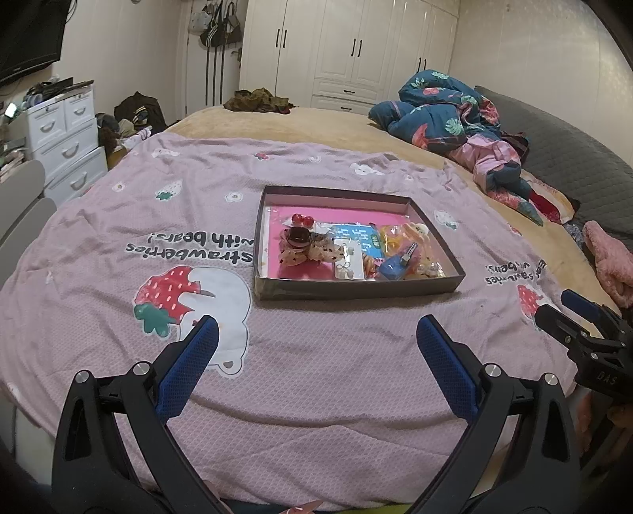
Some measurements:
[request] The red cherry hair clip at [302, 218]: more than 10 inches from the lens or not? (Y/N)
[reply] Y
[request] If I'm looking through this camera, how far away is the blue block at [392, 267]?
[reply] The depth is 32.8 centimetres.
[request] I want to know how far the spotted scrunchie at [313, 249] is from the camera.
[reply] About 32.4 centimetres from the camera.
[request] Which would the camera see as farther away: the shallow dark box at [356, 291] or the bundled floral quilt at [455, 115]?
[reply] The bundled floral quilt is the more distant one.
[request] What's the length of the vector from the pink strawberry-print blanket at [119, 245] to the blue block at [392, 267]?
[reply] roughly 42.4 centimetres
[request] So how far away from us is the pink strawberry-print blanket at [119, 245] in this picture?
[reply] I'd estimate 29.6 centimetres.
